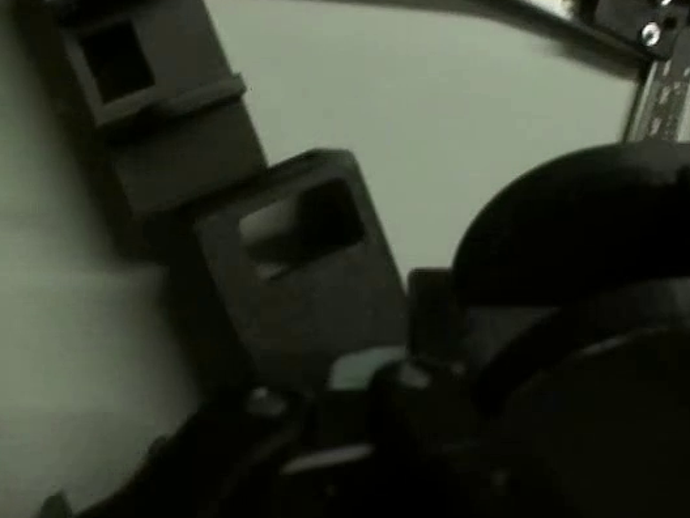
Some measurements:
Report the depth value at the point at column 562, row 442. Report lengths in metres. 0.131 m
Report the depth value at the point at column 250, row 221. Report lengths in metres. 0.241 m
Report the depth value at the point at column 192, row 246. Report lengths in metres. 0.269 m
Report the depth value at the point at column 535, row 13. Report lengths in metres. 0.287 m
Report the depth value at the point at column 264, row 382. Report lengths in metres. 0.235 m
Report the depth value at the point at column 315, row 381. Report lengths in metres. 0.237 m
